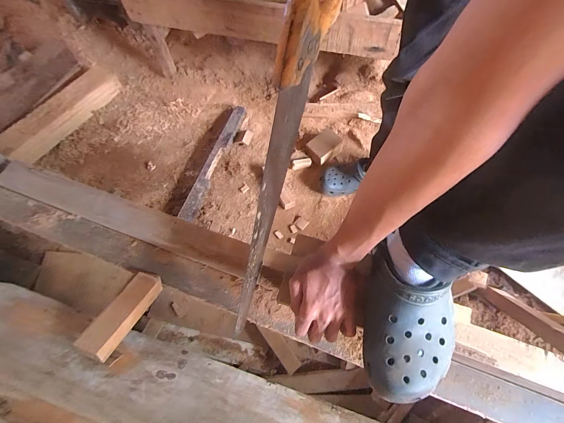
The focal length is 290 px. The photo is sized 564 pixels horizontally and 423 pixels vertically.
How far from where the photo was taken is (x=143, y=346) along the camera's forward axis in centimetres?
54.2

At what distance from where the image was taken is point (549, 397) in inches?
18.73

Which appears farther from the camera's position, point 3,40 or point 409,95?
point 3,40

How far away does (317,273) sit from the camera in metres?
0.40

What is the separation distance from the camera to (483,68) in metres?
0.14

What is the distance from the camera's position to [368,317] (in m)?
0.40

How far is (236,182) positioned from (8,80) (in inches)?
37.94

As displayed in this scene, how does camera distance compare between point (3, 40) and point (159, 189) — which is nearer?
point (159, 189)

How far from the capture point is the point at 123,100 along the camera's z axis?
1249 mm

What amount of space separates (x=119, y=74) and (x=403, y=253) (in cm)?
143.1

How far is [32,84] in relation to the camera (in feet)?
3.88

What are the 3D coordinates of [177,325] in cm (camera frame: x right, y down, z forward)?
(-30.8, 33.9, 84.8)

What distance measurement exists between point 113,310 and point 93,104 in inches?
41.09

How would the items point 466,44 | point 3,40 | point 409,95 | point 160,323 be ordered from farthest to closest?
point 3,40 > point 160,323 > point 409,95 > point 466,44

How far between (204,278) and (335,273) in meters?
0.32

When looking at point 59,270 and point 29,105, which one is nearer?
point 59,270

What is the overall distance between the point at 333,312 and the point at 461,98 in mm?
311

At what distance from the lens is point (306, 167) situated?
107.1 cm

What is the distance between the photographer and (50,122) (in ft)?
3.63

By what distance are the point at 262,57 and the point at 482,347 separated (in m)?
1.30

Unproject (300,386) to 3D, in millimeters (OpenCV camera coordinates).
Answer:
(52, 481, 774)

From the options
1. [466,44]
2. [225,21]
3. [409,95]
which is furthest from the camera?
[225,21]

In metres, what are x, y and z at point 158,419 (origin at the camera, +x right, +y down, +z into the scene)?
(-0.181, 0.308, 0.419)
